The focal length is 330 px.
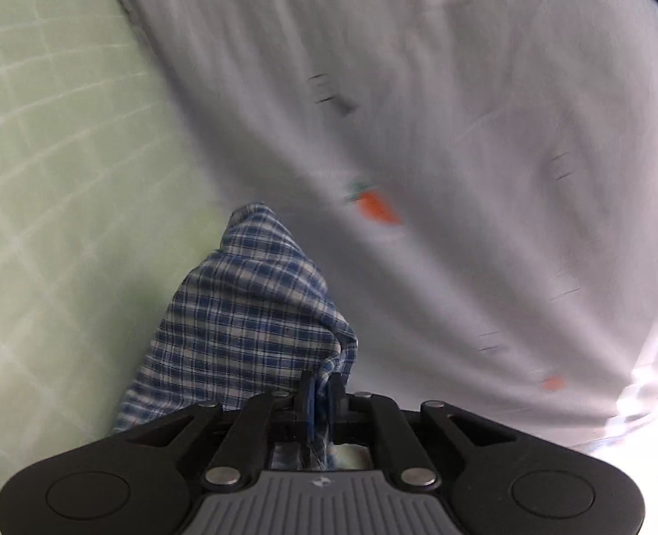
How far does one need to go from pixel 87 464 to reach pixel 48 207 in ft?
0.559

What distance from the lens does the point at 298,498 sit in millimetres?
49

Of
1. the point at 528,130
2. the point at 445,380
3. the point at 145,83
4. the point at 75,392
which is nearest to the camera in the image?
the point at 75,392

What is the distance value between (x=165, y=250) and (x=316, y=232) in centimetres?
19.2

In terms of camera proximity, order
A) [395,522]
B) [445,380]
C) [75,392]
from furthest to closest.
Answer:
[445,380], [75,392], [395,522]

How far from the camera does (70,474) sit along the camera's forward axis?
0.136 feet

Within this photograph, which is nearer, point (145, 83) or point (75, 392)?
point (75, 392)

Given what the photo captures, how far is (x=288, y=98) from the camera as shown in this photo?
0.994 feet

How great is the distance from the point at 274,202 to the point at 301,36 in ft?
0.636

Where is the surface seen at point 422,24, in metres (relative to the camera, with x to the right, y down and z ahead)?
(0.095, -0.249, 0.256)

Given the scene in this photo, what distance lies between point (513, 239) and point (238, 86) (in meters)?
0.370

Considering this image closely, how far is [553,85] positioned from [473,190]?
17.2 centimetres

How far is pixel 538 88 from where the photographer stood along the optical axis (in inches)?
10.76

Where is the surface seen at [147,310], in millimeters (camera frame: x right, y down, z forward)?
(-135, 30, 215)

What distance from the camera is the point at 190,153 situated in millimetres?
307

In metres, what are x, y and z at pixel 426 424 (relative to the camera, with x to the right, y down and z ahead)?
(0.028, 0.044, 0.082)

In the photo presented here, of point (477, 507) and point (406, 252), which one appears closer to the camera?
point (477, 507)

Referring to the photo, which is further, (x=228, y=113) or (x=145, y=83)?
(x=228, y=113)

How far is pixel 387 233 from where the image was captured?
0.383m

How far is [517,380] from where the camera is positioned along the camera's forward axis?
50.3 cm

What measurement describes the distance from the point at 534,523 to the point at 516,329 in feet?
1.609

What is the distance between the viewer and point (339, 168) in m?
0.345

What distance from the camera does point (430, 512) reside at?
0.044 metres
